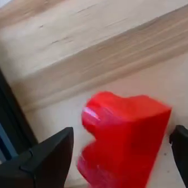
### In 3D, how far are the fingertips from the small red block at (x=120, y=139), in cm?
about 2.6 centimeters

